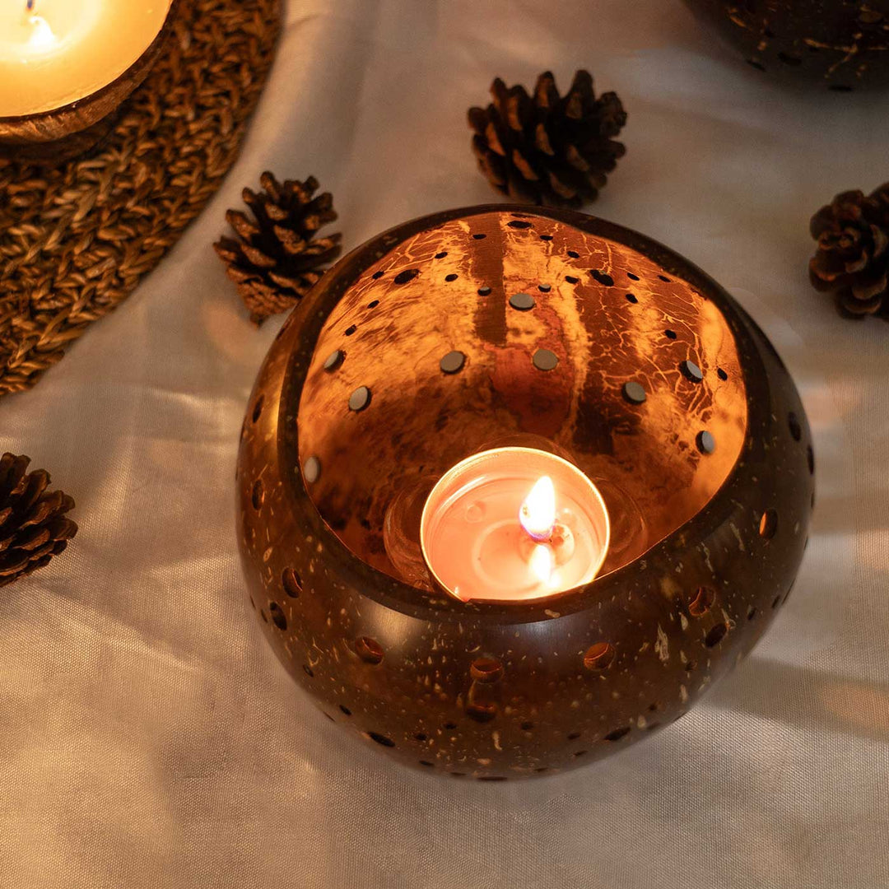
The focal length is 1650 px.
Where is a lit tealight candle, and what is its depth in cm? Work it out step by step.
Pixel: (514, 527)
Edges: (420, 532), (607, 520)
Size in pixels = √((607 − 420)² + (532 − 520)²) = 187 px
Actual size ≈ 4.0 cm
Distance = focal length × actual size / size in pixels = 1650 × 4.0 / 187 = 35.3 cm
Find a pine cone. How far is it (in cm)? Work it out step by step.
Pixel: (547, 141)
Edges: (473, 144), (619, 132)
Size in pixels = √((619 − 473)² + (144 − 132)²) = 146 px
Actual size ≈ 3.4 cm
Distance = focal length × actual size / size in pixels = 1650 × 3.4 / 146 = 38.4 cm
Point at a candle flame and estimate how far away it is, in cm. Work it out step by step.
Pixel: (540, 509)
Edges: (535, 540), (544, 476)
Size in pixels = √((544 − 535)² + (540 − 476)²) = 65 px
Actual size ≈ 1.3 cm
Distance = focal length × actual size / size in pixels = 1650 × 1.3 / 65 = 33.0 cm
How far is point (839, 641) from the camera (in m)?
0.350
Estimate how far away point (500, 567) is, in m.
0.348
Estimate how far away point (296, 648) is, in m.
0.289
